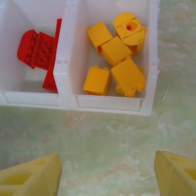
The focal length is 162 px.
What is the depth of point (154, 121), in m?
0.25
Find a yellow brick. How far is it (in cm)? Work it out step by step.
Location: (115, 59)
Edges: (105, 58), (125, 45)
Span in the image = √((125 − 105)² + (58 − 45)²) = 24 px
Actual span ≈ 3.8 cm
Distance = focal length × actual span / span in the image = 162 × 3.8 / 24 = 25.7 cm
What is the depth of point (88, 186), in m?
0.24
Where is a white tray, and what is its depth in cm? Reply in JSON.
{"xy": [107, 103], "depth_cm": 22.7}
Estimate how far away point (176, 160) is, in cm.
7.8
